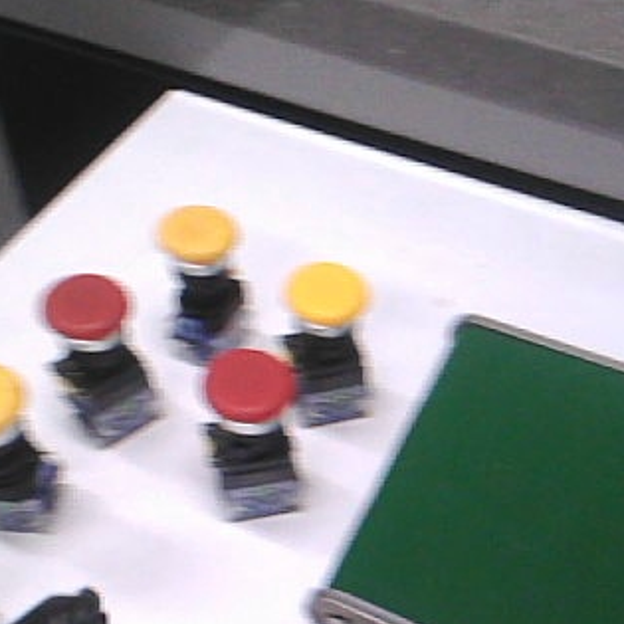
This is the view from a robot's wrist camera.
1. Depth of the round yellow-orange plastic button cap seen at [327, 294] from the viewer?
Estimated at 422 mm.
2. Would a 70 mm slot accommodate the round yellow-orange plastic button cap seen at [327, 294] widthwise? Yes or no?
Yes.
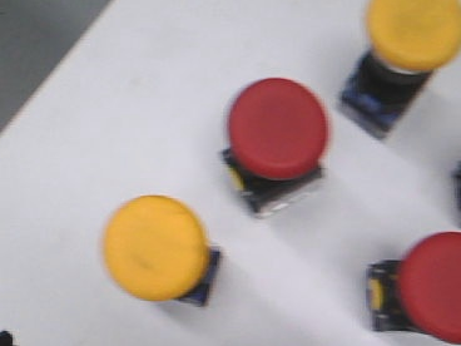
3. Depth of the red button seen at [278, 119] from the viewer?
Estimated at 223 mm.
4. Would a 70 mm slot accommodate the red button seen at [278, 119] widthwise? Yes or no?
Yes.
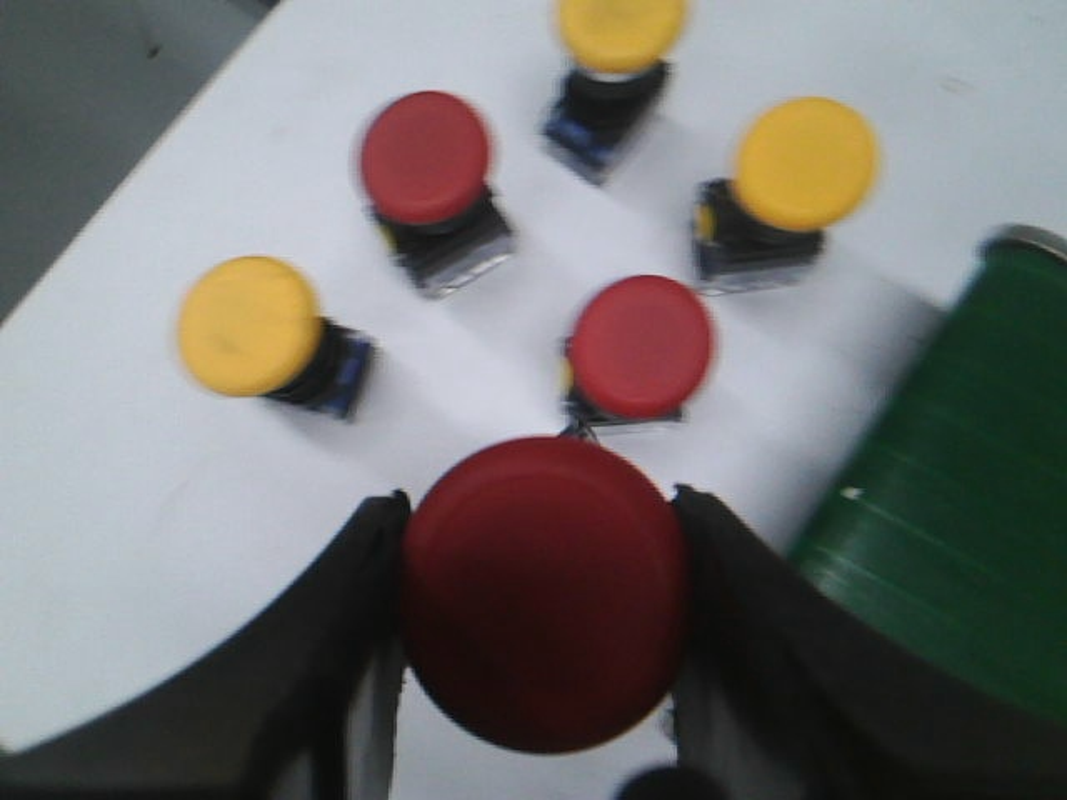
5. Depth of the yellow button seen at [250, 325] from the viewer?
Estimated at 216 mm.
6. Would a 60 mm slot accommodate the yellow button seen at [250, 325] widthwise? Yes or no?
Yes.
